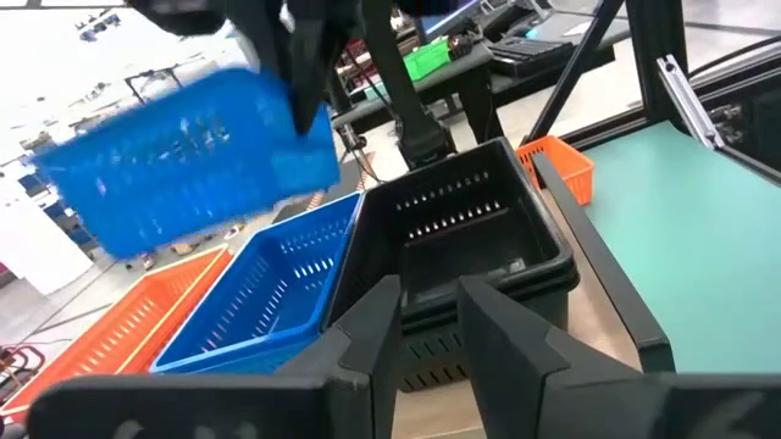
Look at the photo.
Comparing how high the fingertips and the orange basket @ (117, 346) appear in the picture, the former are higher.
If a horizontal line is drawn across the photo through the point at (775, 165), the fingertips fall below it.
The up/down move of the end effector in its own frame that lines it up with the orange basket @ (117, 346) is 16.8 centimeters down.
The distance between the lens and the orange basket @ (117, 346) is 35.0 centimeters.
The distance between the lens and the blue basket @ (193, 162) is 19.3 centimeters.
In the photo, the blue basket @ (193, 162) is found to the left of the gripper.
